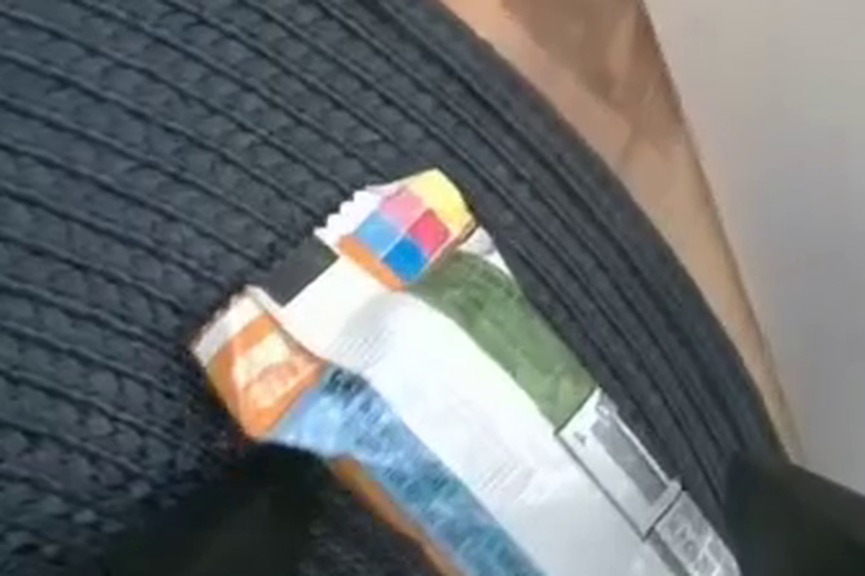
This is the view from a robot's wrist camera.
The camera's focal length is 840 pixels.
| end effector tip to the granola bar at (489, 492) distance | 0.5 in. |
